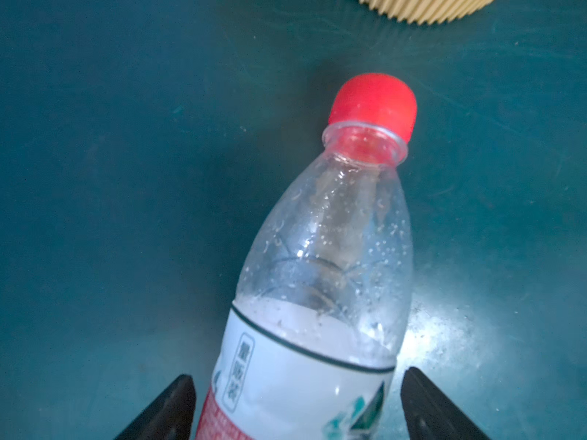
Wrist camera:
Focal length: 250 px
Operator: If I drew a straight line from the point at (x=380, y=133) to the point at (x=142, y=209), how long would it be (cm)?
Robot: 11.1
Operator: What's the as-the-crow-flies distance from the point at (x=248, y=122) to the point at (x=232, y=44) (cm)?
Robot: 3.2
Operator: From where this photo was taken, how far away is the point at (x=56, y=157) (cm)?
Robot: 12.0
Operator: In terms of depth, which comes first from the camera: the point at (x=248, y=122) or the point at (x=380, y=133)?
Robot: point at (x=380, y=133)
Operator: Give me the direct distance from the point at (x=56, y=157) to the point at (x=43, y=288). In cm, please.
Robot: 6.1
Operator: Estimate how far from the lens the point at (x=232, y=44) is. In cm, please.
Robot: 11.8
